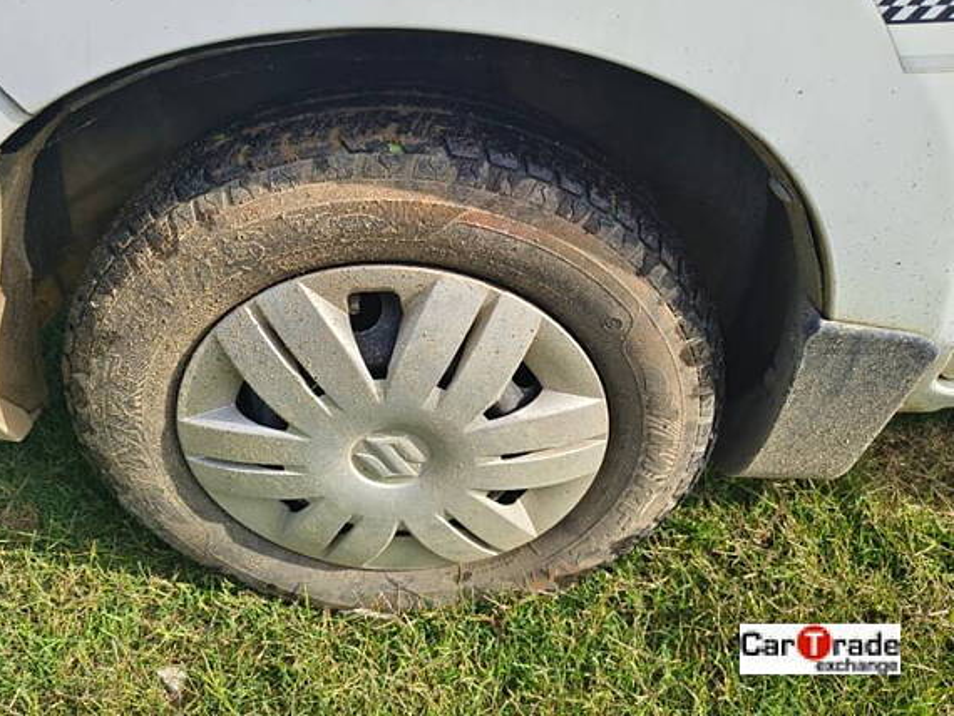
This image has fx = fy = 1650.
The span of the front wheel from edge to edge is fifty-nine centimetres.
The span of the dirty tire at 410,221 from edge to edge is fifty-seven centimetres.
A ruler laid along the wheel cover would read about forty centimetres.
